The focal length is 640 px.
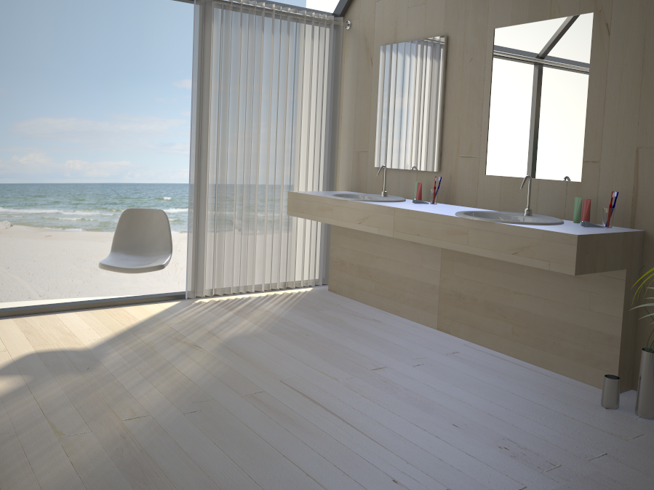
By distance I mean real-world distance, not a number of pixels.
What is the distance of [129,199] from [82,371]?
38.0 feet

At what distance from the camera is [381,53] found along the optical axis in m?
4.52

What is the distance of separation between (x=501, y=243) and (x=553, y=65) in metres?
1.07

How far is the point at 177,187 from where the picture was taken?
14.4 metres

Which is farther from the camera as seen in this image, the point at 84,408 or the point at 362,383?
the point at 362,383

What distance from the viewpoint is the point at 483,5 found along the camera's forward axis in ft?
12.3

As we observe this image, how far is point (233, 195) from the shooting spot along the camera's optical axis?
4525mm

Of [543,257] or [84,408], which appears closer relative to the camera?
[84,408]

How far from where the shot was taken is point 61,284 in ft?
45.5

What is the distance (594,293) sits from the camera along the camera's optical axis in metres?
3.12

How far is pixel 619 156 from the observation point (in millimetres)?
3103

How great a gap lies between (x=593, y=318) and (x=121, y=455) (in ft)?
7.23

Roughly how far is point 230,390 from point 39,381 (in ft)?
2.79

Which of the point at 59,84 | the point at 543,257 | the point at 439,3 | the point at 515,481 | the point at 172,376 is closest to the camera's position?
the point at 515,481

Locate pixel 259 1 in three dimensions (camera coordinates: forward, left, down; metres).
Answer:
(4.55, 0.49, -1.76)

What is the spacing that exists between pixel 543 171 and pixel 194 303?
244 cm

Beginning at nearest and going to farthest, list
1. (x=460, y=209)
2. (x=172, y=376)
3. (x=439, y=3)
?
(x=172, y=376)
(x=460, y=209)
(x=439, y=3)

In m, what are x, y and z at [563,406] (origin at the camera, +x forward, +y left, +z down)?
(2.90, -1.05, 0.71)

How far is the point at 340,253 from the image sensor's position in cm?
486

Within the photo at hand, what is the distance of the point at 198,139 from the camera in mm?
4310

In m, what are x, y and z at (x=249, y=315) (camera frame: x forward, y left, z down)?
(4.20, 0.50, 0.45)

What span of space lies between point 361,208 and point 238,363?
125 centimetres

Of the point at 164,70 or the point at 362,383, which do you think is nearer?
the point at 362,383
